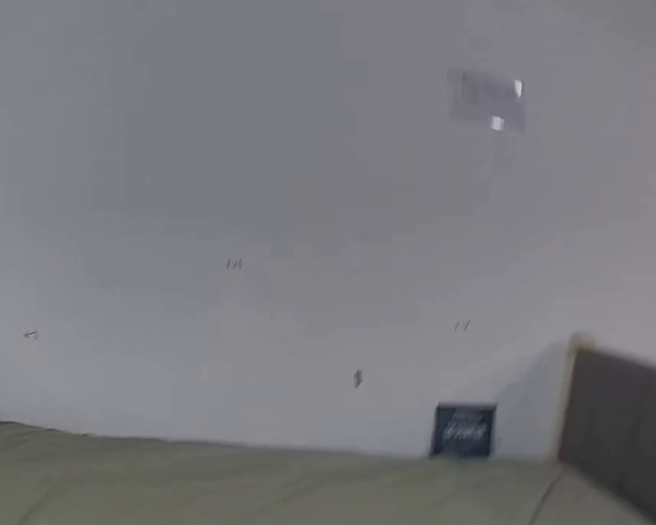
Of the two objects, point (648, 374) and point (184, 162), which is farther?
point (184, 162)

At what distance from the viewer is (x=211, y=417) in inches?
43.70

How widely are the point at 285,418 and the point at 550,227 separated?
92.1 cm

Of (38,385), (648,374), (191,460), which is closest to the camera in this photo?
(648,374)

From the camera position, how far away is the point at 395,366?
1135 mm

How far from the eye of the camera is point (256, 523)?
63.4cm

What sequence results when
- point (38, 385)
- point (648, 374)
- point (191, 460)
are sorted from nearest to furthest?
point (648, 374) < point (191, 460) < point (38, 385)

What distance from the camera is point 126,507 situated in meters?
0.63

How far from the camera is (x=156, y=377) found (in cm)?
111.8

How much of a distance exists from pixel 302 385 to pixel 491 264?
0.61m

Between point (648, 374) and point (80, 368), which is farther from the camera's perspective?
point (80, 368)

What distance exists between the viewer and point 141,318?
3.717ft

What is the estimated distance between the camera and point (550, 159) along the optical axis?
1183 millimetres

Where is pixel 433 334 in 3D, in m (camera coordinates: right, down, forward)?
(0.284, 0.183, 1.144)

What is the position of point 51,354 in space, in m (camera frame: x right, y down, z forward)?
(-0.828, 0.233, 1.119)

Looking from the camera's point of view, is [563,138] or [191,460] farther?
[563,138]

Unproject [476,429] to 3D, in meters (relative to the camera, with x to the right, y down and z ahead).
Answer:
(0.428, 0.448, 1.123)

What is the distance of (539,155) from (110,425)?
4.816 ft

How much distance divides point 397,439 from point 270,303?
19.91 inches

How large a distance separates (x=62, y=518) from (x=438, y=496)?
2.378 feet

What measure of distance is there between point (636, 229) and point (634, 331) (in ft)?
1.04

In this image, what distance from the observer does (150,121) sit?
3.867ft

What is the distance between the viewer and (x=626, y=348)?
1.14 meters
